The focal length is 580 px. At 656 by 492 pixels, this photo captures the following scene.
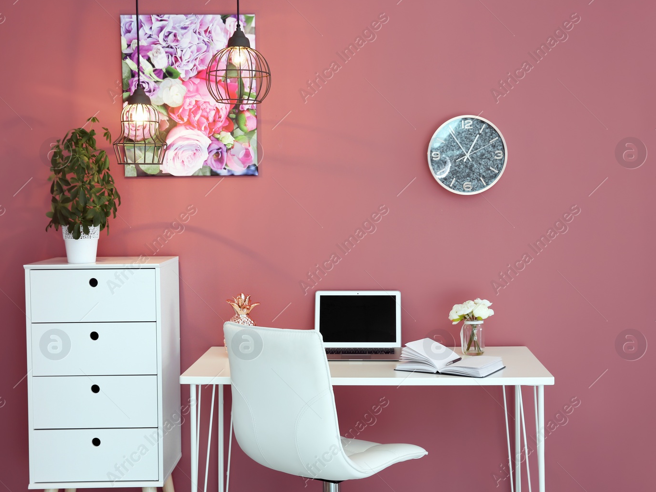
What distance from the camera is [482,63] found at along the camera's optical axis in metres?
2.52

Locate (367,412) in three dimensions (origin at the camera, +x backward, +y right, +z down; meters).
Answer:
(-2.58, 0.18, 0.75)

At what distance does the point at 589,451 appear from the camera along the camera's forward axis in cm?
253

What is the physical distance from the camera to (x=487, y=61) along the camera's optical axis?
252 cm

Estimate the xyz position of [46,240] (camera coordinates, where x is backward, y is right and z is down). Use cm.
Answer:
(-259, -125, -3)

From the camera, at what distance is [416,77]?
2.54 meters

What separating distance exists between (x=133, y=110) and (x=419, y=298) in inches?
57.9

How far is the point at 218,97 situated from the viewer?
2519 mm

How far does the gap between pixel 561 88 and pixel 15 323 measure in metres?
2.63

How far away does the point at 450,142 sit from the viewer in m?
2.51

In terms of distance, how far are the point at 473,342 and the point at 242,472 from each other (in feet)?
3.90

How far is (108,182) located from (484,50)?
5.58 ft

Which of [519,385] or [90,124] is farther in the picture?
[90,124]

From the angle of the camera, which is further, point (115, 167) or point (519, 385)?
point (115, 167)

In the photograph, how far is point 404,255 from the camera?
2572mm

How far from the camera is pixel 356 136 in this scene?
2.56m

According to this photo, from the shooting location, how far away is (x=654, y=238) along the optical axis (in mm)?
2501

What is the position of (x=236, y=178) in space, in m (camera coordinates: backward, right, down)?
(-2.58, -0.41, -0.30)

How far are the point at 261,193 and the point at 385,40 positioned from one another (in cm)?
87

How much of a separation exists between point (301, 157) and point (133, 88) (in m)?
0.79
